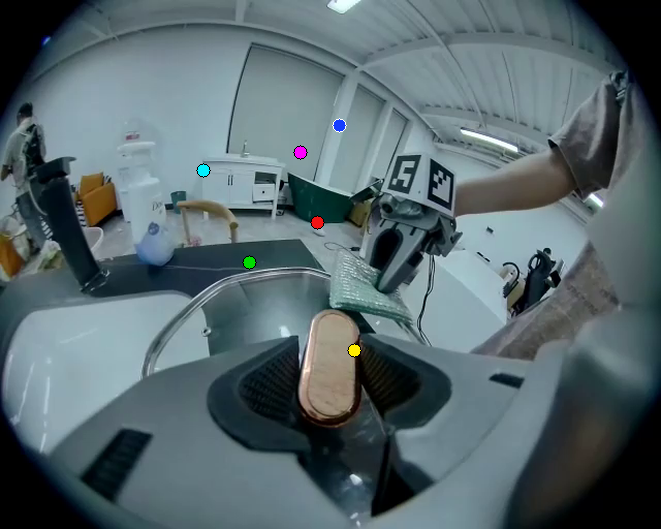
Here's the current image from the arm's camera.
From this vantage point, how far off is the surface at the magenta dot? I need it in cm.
237 centimetres
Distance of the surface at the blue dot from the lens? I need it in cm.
227 centimetres
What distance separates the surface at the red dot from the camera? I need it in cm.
254 centimetres
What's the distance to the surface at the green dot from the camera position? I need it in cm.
23 centimetres
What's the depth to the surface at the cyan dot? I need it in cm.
139 centimetres
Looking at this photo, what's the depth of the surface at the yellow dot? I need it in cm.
9 centimetres
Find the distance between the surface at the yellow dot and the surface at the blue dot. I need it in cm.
332 centimetres
